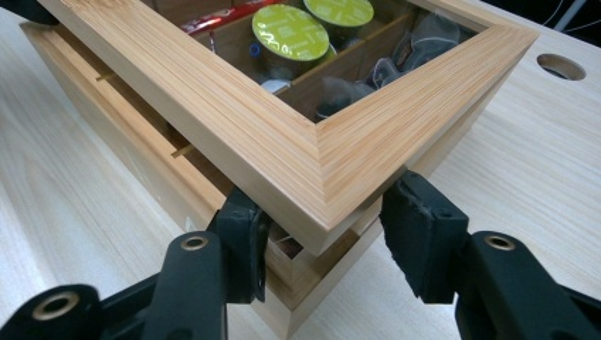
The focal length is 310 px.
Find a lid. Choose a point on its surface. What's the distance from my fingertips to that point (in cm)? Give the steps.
Where the fingertips would meet: pixel (324, 187), depth: about 11.2 cm
Lid: pixel (288, 31), depth: about 20.3 cm
Forward = object depth - fingertip depth = 20.3 - 11.2 = 9.1 cm
Right of the fingertips: about -1.6 cm
Down from the fingertips: about -9.8 cm
Distance = sqrt(forward^2 + right^2 + down^2) = sqrt(9.1^2 + (-1.6)^2 + (-9.8)^2) = 13.5 cm
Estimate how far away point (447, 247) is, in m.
0.070
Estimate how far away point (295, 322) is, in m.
0.113
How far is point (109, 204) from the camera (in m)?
0.197
